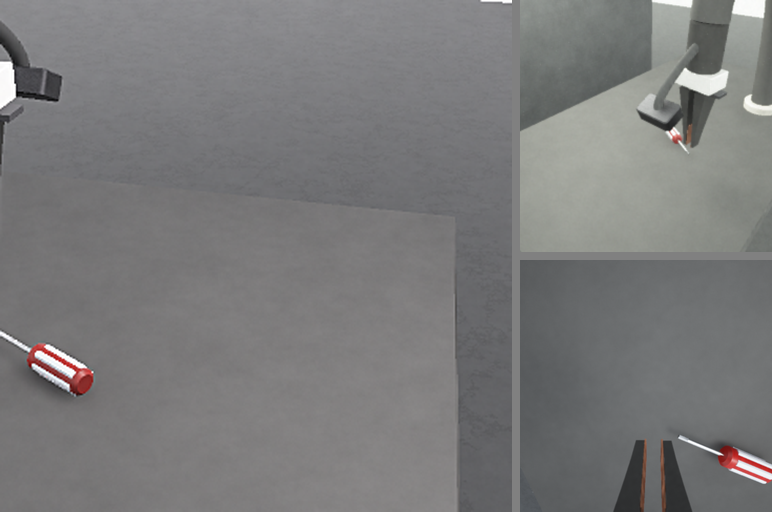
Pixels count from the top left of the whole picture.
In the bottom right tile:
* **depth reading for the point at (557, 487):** 0.24 m
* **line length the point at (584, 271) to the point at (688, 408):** 0.14 m
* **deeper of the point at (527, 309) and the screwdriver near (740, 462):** the screwdriver near (740, 462)
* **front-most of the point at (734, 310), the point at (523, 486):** the point at (734, 310)
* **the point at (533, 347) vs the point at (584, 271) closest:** the point at (584, 271)
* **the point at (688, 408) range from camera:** 0.19 m
